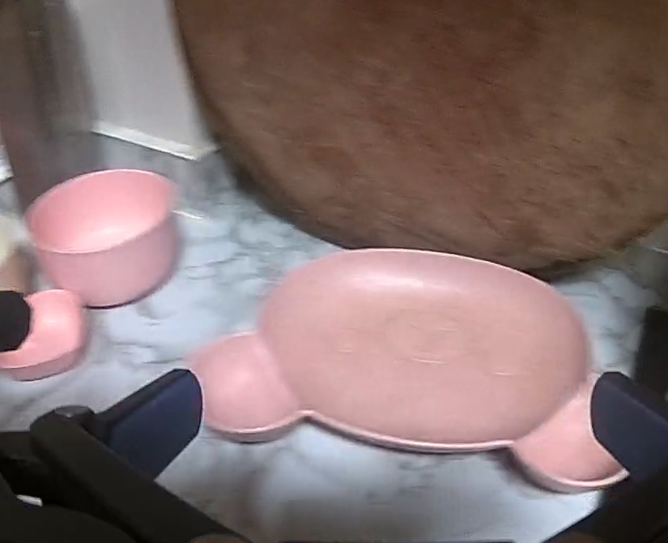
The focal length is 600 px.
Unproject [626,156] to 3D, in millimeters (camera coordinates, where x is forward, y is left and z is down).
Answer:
(313, -167, -65)

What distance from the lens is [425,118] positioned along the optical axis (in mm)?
355

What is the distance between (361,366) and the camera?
354 millimetres

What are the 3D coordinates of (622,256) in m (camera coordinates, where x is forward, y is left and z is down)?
(0.437, -0.226, -0.010)

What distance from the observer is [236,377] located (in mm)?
325

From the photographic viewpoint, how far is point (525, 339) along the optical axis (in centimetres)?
35.4

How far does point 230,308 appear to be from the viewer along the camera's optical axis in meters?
0.40

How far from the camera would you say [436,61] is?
0.33 m

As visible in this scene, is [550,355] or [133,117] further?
[133,117]

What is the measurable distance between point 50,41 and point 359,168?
0.28 m

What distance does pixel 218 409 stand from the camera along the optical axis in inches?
12.01

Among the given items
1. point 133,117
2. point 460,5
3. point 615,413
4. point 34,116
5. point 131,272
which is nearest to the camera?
point 615,413

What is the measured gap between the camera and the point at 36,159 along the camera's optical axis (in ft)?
1.52

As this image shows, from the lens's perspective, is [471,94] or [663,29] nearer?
[663,29]

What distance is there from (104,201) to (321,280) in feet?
0.63

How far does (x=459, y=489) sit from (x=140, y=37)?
39.6 cm

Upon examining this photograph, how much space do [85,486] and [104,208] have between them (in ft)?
1.35

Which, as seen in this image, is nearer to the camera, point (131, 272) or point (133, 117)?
point (131, 272)

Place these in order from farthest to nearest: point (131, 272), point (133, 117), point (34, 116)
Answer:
point (133, 117), point (34, 116), point (131, 272)

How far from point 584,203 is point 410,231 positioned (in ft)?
0.40

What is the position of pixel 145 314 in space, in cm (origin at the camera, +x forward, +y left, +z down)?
(39.7, 12.9, 3.0)

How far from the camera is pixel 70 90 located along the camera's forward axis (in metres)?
0.47

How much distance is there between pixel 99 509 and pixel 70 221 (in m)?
0.41
